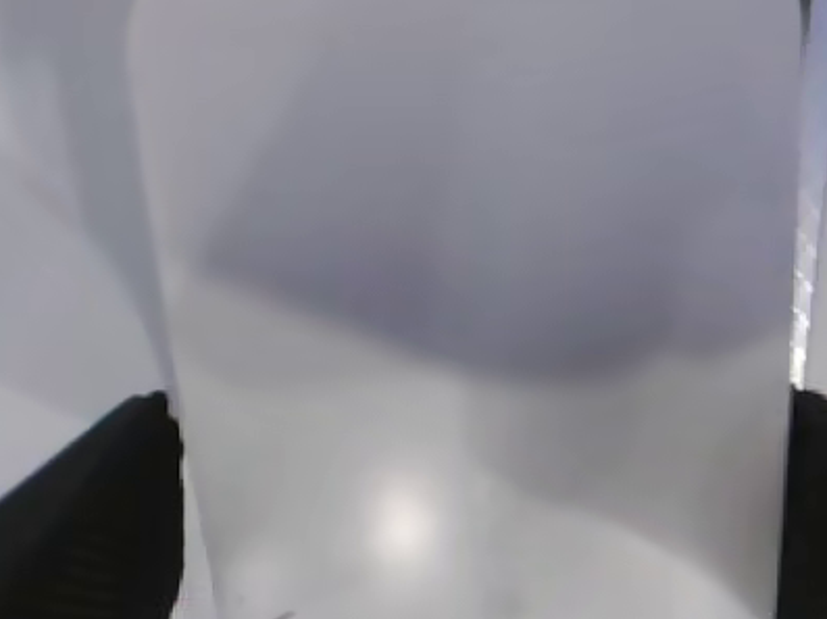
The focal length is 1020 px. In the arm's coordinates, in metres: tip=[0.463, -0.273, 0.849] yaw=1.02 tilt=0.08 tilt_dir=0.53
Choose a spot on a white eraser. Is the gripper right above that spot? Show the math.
White eraser: pixel (473, 303)
Spot straight below the gripper: (467, 455)
Gap right in the picture ≈ -0.001 m
Gap up in the picture ≈ 0.028 m
Picture right, in the arm's axes = (cos(yaw), sin(yaw)) = (cos(1.02), sin(1.02)) = (0.523, 0.852)
Picture up, in the arm's axes = (-sin(yaw), cos(yaw)) = (-0.852, 0.523)
Move = gap right · picture right + gap up · picture up = -0.001 · (0.523, 0.852) + 0.028 · (-0.852, 0.523) = (-0.024, 0.014) m
Target = tip + move = (0.463, -0.273) + (-0.024, 0.014) = (0.439, -0.259) m
Distance to move = √((-0.024)² + 0.014²) = 0.028 m
Lined up (within 0.02 m)? 0.028 ≥ 0.02, so no
